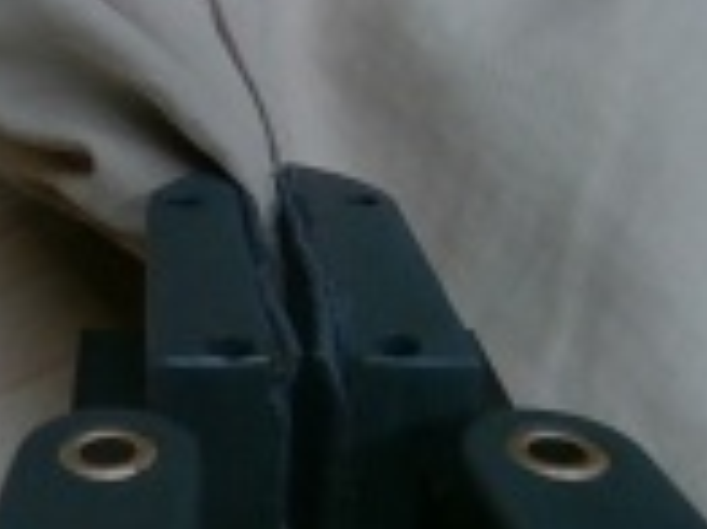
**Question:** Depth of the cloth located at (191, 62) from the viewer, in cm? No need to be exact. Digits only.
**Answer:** 13

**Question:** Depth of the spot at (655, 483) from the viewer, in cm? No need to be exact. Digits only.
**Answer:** 7

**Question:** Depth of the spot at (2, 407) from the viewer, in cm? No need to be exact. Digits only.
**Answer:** 14

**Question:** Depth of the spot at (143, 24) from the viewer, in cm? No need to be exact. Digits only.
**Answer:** 13

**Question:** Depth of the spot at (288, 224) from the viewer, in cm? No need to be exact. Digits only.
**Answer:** 11

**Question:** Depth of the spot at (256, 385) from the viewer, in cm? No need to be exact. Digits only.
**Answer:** 8

